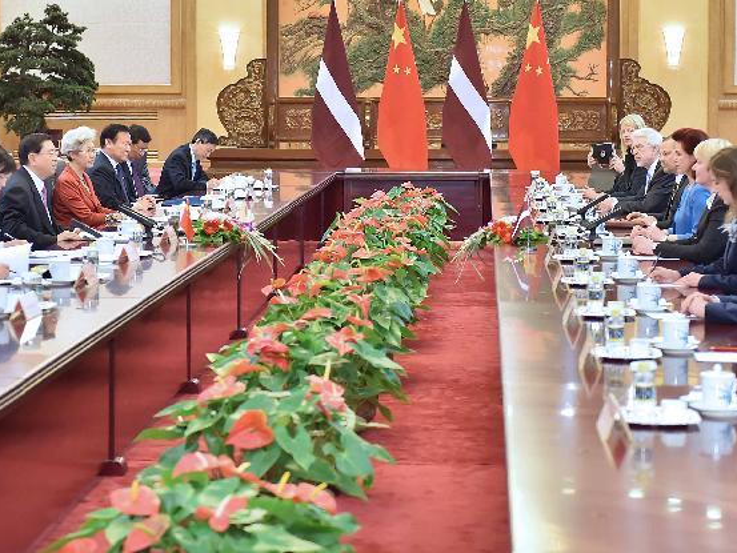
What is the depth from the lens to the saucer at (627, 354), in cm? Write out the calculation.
Edges: (592, 353), (662, 353)
Physical span across the view ≈ 16.1 cm
Span in the image = 662 - 592 = 70 px
Focal length ≈ 1490 px
Depth = focal length * physical span / span in the image = 1490 * 16.1 / 70 = 342.7 cm
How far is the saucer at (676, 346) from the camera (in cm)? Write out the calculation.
Edges: (655, 347), (699, 343)
Physical span across the view ≈ 10.6 cm
Span in the image = sqrt((699 - 655)^2 + (347 - 343)^2) = 44 px
Depth = focal length * physical span / span in the image = 1490 * 10.6 / 44 = 359.0 cm
